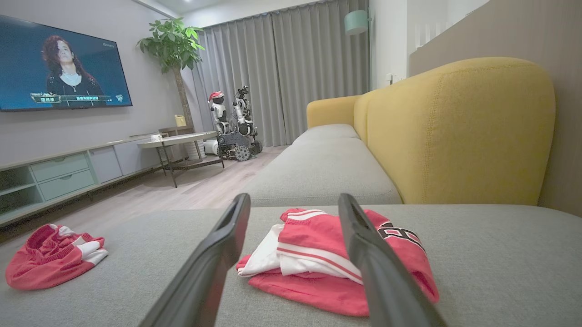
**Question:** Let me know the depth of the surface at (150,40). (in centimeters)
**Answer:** about 285.2cm

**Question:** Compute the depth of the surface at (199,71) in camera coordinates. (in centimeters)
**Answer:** about 388.5cm

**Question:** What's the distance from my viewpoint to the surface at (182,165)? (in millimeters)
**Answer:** about 2766mm

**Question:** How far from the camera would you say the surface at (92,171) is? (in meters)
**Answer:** about 1.943m

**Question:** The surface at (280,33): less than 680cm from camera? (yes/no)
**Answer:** yes

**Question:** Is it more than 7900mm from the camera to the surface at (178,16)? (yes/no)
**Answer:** no

